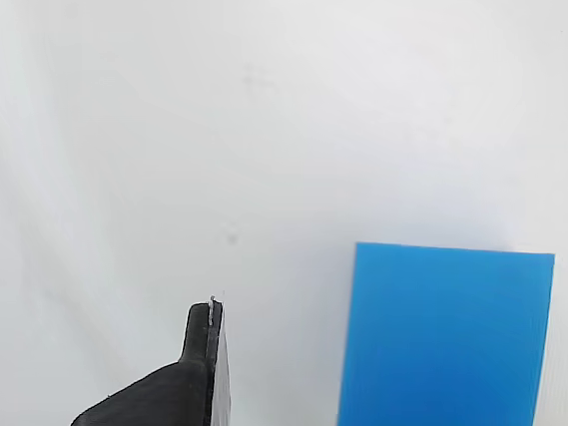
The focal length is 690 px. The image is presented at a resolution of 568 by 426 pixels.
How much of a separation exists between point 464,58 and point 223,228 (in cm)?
10.3

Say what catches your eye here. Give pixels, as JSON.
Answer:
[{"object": "blue cube", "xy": [447, 345]}]

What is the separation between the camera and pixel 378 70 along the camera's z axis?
0.766ft

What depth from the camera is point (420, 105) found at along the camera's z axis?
0.756 feet

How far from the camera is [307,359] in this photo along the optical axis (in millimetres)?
227

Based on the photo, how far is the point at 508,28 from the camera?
22.9cm

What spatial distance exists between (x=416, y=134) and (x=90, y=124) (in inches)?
4.64

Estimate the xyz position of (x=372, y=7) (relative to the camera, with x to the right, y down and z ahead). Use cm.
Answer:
(3.2, -7.4, 23.6)

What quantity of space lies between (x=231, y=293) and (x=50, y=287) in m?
0.069

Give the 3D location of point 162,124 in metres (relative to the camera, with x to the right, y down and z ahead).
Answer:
(-0.043, -0.032, 0.241)

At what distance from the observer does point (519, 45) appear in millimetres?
228

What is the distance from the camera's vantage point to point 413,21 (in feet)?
0.766

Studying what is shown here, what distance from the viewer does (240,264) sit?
0.764ft

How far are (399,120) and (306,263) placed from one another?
58 millimetres

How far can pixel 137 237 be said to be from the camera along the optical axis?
23.8cm
